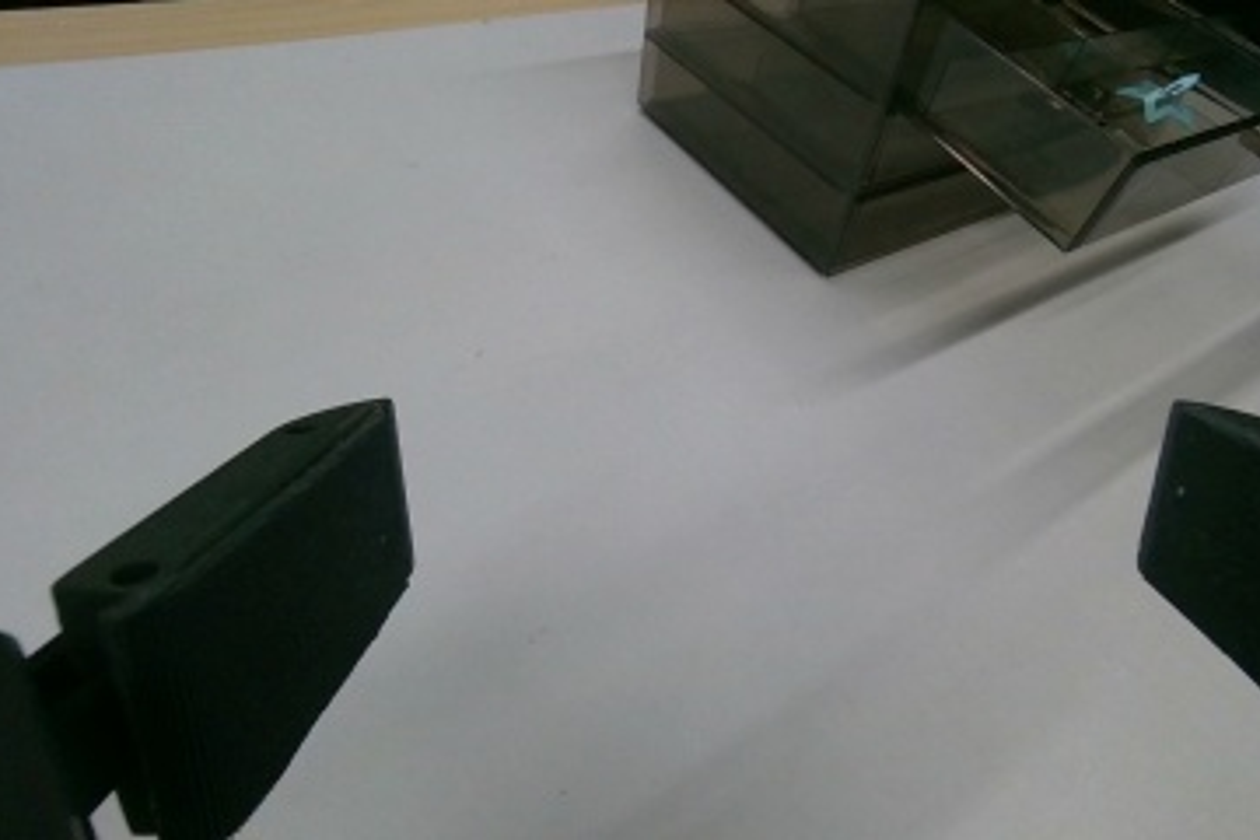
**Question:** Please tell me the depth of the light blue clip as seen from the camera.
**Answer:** 27.1cm

